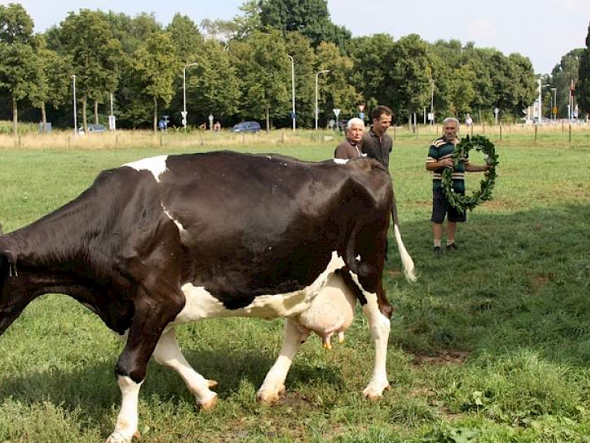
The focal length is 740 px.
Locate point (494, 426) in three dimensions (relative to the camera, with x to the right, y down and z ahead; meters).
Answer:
(1.31, 1.35, 4.95)

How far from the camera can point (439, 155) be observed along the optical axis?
38.0 ft

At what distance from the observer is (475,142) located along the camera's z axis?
37.7 ft

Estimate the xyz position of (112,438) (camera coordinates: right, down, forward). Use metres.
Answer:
(-1.20, 1.43, 4.82)

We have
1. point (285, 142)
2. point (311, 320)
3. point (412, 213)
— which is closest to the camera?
point (311, 320)

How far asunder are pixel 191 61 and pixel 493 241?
6782 cm

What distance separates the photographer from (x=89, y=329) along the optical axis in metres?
7.40

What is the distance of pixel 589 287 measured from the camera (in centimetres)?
859

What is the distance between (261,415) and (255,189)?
167 centimetres

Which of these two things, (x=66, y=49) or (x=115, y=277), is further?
(x=66, y=49)

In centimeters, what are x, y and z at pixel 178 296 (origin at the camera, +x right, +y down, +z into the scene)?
(-77, 49, 485)

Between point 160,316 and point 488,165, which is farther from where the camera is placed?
point 488,165

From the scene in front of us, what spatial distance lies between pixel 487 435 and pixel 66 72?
2335 inches

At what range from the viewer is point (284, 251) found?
5.24m

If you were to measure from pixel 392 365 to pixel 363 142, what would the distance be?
4.90 metres

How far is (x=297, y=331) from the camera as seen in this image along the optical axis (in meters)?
5.97

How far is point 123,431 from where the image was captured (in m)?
4.84

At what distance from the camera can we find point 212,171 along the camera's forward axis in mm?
5227

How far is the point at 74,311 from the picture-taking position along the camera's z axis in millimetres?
8086

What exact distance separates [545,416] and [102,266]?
3135mm

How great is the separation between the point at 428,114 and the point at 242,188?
6824cm

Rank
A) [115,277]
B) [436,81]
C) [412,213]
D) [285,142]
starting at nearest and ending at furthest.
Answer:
[115,277] → [412,213] → [285,142] → [436,81]

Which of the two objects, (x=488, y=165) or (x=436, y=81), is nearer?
(x=488, y=165)
